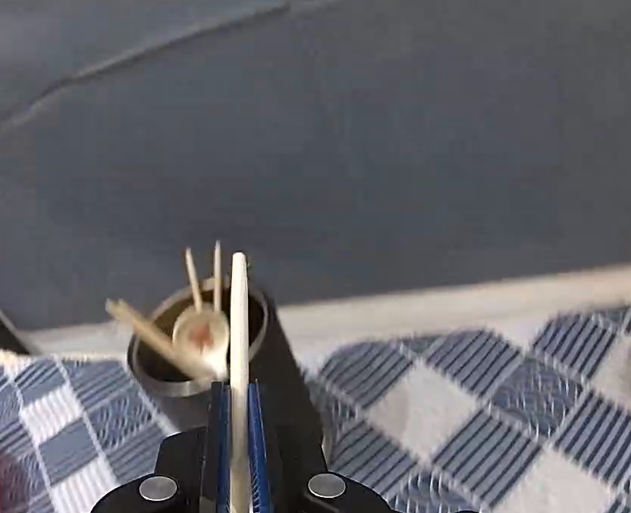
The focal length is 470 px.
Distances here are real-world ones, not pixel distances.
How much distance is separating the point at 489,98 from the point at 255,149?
205 millimetres

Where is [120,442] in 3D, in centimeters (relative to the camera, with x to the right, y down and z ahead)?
(-19.7, 19.5, 42.6)

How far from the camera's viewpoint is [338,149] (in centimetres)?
39.0

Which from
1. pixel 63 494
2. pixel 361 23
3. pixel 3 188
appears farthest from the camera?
pixel 3 188

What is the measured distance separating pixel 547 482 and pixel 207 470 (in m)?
0.33

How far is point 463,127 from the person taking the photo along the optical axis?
14.30 inches

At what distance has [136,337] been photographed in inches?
12.12

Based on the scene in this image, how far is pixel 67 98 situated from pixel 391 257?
1.145 feet

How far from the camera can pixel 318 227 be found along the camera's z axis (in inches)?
17.54

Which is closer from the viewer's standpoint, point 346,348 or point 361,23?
point 361,23

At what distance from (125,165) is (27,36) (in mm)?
164

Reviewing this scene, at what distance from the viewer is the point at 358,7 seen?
31.2 centimetres

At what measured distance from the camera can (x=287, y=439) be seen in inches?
3.71

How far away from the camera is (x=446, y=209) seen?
1.364 ft

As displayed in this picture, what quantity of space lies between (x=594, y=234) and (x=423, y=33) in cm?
25.9

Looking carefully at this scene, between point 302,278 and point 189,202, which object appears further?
point 302,278

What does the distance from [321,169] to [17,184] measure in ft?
1.12

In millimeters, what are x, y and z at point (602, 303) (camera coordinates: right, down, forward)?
(300, 43, 414)

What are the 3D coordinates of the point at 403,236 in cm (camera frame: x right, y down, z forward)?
(8.5, -1.9, 44.1)

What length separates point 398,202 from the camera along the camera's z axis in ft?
1.37

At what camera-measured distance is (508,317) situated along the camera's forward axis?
0.44 m

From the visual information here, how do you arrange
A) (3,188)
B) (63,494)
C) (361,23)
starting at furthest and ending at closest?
(3,188) → (63,494) → (361,23)
